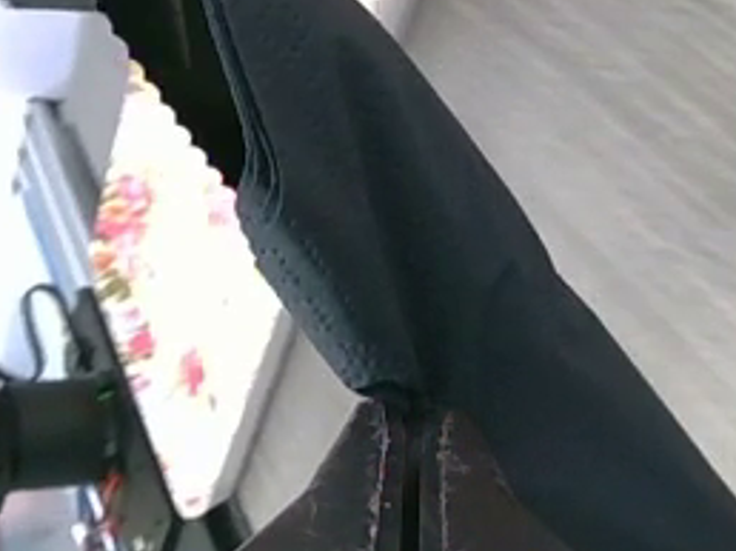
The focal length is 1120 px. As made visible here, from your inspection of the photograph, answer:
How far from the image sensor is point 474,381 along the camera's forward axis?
143 millimetres

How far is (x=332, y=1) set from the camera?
0.145 metres

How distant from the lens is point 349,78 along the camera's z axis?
14.4 centimetres

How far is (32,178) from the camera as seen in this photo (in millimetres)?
851

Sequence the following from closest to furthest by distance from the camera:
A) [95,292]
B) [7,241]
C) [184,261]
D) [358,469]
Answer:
[358,469]
[184,261]
[95,292]
[7,241]

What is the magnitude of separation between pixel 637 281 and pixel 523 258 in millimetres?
160

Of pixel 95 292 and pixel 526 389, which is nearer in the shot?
pixel 526 389

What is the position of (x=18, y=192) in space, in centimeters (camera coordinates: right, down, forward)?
(-27.0, -6.4, 88.6)

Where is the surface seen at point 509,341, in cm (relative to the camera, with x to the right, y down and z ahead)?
(1.9, 0.9, 14.6)

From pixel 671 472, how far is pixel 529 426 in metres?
0.024

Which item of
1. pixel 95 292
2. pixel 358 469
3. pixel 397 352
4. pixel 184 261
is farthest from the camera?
pixel 95 292

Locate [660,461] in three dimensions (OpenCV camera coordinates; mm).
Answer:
(41, 26, 152)

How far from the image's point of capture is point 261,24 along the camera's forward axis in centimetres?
14.0

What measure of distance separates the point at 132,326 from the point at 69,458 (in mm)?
80

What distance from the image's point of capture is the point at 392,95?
0.144 metres

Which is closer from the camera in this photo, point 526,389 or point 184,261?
point 526,389

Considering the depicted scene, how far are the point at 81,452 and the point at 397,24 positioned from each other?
0.341 m

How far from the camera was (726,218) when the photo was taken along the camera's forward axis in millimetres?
274

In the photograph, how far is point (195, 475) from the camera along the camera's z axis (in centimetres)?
56.1

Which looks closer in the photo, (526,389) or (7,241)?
(526,389)

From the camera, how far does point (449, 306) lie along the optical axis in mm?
143

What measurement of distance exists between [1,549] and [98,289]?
0.354 m

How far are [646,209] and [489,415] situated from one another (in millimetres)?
170
